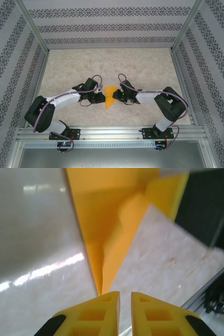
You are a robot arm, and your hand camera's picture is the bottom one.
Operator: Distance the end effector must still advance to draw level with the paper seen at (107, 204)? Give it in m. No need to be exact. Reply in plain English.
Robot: 0.07 m forward.
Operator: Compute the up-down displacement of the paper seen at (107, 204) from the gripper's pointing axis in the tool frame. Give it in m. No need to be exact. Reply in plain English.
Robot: Target offset 0.04 m up.
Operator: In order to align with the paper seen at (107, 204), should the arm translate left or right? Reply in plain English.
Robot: Left, as far as I can tell.
